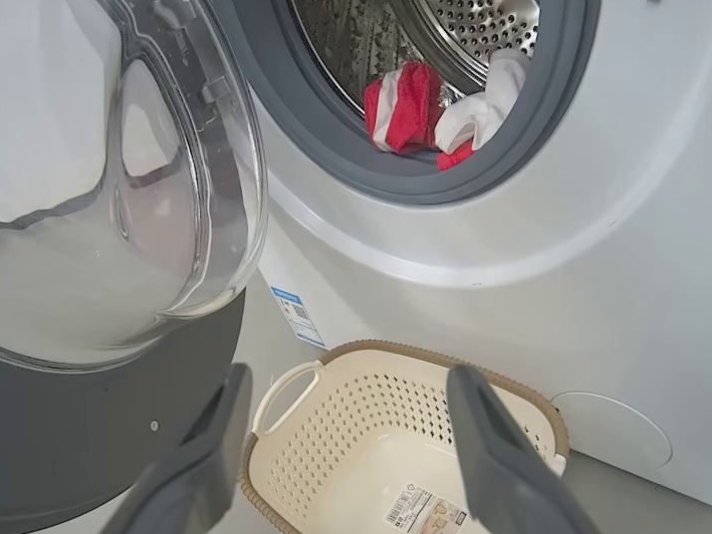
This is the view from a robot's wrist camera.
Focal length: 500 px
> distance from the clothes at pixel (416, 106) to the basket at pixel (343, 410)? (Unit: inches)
~13.1 inches
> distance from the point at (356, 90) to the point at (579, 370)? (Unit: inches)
~13.4 inches
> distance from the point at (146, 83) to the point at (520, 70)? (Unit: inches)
~11.9 inches
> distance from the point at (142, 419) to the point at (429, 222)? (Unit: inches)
~11.1 inches
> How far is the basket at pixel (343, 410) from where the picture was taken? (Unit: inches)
~22.4 inches
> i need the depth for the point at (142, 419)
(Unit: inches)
~12.7 inches
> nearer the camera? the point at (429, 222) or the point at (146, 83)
the point at (146, 83)
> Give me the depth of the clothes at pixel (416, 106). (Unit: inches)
~18.5 inches
